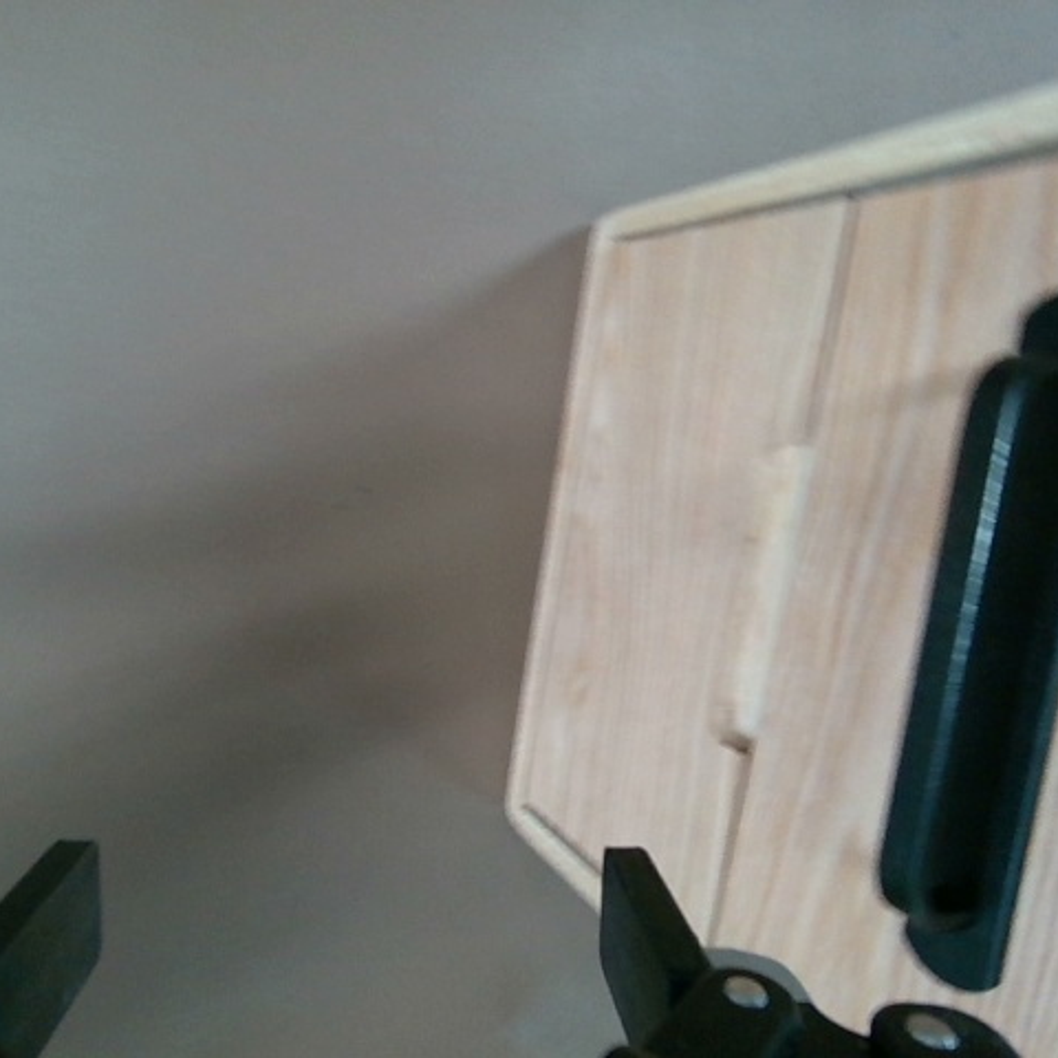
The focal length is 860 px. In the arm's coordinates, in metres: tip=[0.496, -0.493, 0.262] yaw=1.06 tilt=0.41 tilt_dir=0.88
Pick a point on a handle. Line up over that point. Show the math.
Handle: at (1015, 541)
Going straight down, the gripper lands at: (158, 536)
Gap right in the image ≈ 0.196 m
Gap up in the image ≈ 0.032 m
Image right, in the arm's axes = (cos(yaw), sin(yaw)) = (cos(1.06), sin(1.06)) = (0.489, 0.872)
Image up, in the arm's axes = (-sin(yaw), cos(yaw)) = (-0.872, 0.489)
Move = gap right × image right + gap up × image up = 0.196 × (0.489, 0.872) + 0.032 × (-0.872, 0.489) = (0.068, 0.187) m
New position = tip + move = (0.496, -0.493) + (0.068, 0.187) = (0.564, -0.306) m
Length of the move = √(0.068² + 0.187²) = 0.199 m
Already lined up (within 0.02 m)? 0.199 ≥ 0.02, so no
